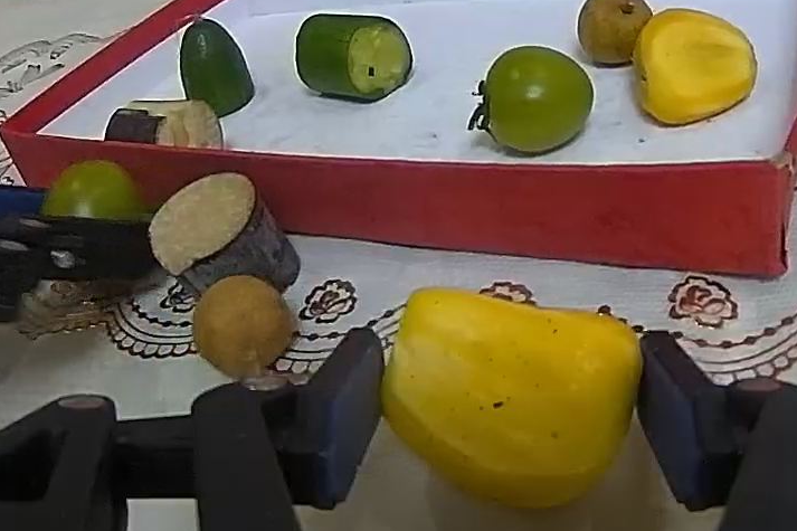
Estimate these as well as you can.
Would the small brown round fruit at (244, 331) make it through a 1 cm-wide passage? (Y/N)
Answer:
N
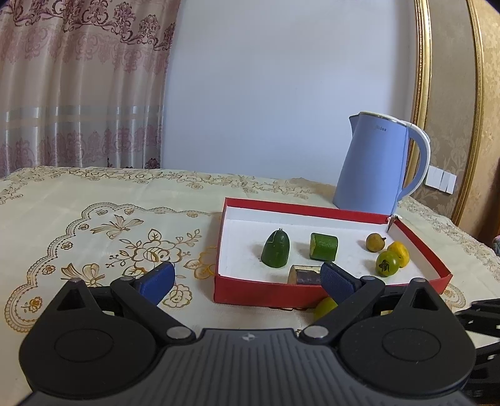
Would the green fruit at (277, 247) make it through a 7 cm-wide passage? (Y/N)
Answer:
Y
